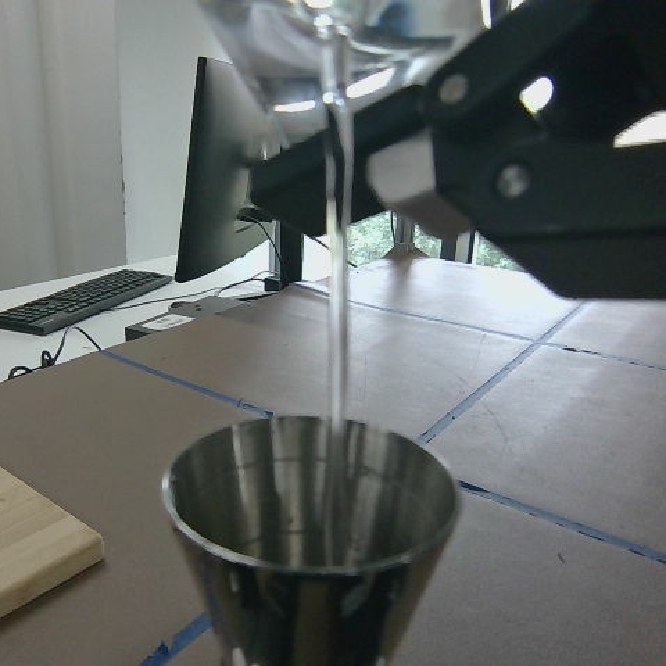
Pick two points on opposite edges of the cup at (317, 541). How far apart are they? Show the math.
Physical size: about 8.6 cm
Edge pixels: (179, 541), (444, 541)
Size in pixels = 444 - 179 = 265 px
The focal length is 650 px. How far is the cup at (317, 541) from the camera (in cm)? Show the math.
Depth = focal length * physical size / size in pixels = 650 * 8.6 / 265 = 21.1 cm
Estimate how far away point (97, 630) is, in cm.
36.3
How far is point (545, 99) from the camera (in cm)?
15.2
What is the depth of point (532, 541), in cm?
44.3
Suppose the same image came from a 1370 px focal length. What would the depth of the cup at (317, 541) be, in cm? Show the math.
Depth = focal length * physical size / size in pixels = 1370 * 8.6 / 265 = 44.5 cm
